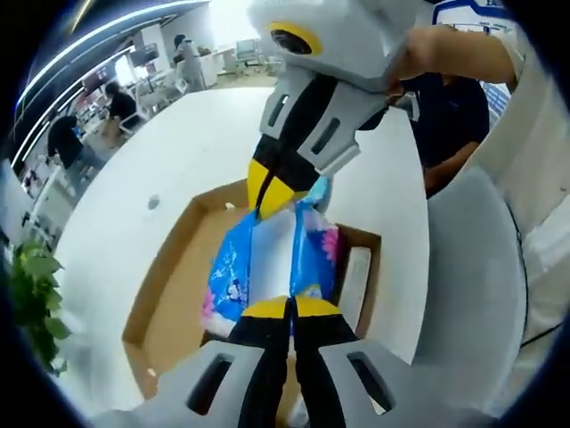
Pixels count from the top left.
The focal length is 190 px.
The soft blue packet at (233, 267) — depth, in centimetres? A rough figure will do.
13 cm

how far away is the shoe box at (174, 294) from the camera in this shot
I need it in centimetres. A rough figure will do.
22 cm

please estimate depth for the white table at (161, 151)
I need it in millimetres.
495 mm

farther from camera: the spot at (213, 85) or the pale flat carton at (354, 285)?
the spot at (213, 85)

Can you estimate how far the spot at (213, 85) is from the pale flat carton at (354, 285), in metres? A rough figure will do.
4.45 m

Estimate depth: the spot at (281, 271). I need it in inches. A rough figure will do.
6 in

